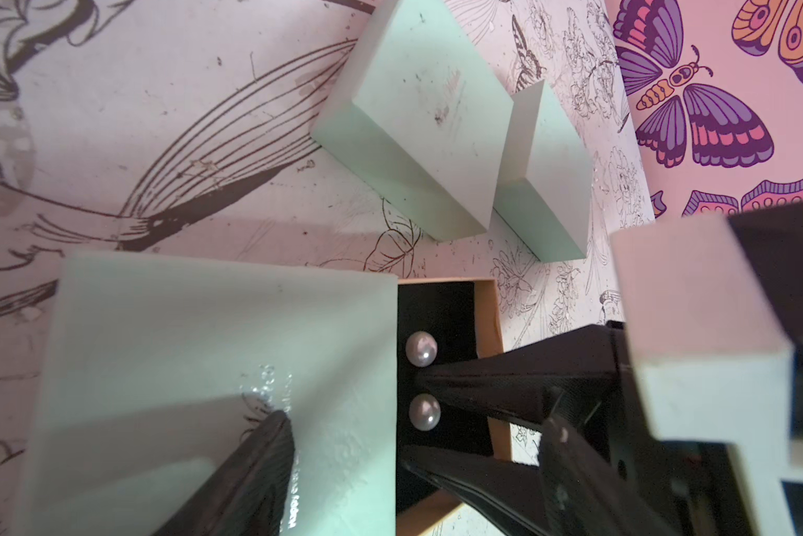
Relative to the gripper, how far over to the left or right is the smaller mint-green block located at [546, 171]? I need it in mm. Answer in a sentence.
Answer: The off-center distance of the smaller mint-green block located at [546, 171] from the gripper centerline is 86 mm right.
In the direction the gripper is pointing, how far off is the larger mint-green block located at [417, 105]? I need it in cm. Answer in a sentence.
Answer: Along where the gripper points, the separation between its tips and the larger mint-green block located at [417, 105] is 10.0 cm.
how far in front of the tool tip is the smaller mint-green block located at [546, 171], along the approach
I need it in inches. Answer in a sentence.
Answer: Looking down the gripper's axis, the fingertips are behind the smaller mint-green block located at [546, 171] by 6.5 in.
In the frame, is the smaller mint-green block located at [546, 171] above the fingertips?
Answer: Yes.
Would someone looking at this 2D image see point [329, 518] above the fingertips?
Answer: No.
